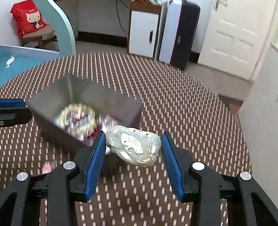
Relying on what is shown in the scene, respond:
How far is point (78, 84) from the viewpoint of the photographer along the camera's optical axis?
26.2 centimetres

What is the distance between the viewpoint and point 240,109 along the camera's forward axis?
124.1 centimetres

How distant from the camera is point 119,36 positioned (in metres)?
2.16

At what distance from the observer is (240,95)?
1654 mm

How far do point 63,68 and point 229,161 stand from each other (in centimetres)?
42.9

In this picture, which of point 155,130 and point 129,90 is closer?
point 155,130

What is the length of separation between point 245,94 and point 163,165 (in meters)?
1.94

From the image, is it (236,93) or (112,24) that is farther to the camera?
(112,24)

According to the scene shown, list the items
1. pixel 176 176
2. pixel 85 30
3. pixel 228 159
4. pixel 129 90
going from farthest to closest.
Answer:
pixel 85 30 → pixel 129 90 → pixel 228 159 → pixel 176 176

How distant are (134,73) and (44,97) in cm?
23.6

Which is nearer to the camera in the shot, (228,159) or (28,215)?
(28,215)

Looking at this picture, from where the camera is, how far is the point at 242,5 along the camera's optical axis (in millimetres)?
1332

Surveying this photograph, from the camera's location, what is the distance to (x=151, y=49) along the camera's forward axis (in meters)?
1.57

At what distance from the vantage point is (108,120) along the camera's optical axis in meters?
0.27

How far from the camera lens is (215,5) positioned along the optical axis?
1.46 meters

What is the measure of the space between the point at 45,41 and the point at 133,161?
6.008 feet

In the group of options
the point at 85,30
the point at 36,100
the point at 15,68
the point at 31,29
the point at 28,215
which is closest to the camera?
the point at 28,215

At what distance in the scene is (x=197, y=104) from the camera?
13.24 inches

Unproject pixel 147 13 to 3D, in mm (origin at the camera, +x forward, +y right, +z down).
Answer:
(1315, 88, -912)

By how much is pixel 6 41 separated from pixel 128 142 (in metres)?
1.99

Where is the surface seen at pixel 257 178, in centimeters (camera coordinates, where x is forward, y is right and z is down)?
(76.4, 73.9, 43.6)

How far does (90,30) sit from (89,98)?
2391 millimetres

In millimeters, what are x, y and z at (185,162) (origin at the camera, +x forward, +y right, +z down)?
(83, 25, 27)
